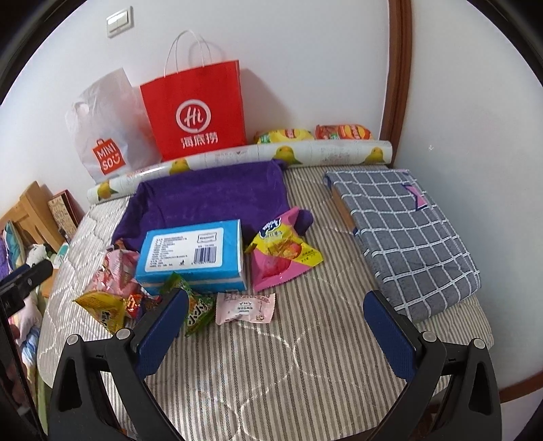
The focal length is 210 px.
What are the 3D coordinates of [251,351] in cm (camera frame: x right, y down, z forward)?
(-3.0, 14.9, 22.6)

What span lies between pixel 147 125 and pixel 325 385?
2.143 feet

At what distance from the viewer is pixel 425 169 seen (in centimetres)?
48.7

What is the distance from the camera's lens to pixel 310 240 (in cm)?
34.5

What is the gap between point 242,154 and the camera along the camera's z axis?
44.7cm

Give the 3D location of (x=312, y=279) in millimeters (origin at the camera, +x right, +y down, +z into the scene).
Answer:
(54, 71, 297)

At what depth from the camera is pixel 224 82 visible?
14.11 inches

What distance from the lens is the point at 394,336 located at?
0.07m

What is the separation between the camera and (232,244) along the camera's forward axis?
26.8 cm

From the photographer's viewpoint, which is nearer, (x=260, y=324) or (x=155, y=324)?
(x=155, y=324)

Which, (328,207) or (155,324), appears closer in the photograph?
(155,324)

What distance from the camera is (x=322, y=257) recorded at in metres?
0.29

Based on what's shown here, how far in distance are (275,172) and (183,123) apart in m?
0.25

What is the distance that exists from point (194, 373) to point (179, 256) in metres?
0.16

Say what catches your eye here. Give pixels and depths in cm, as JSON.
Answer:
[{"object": "striped bed", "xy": [271, 373], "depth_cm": 20.7}]

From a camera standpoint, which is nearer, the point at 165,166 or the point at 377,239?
the point at 377,239

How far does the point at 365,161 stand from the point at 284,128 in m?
0.26

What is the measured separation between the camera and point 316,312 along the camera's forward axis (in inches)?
10.20
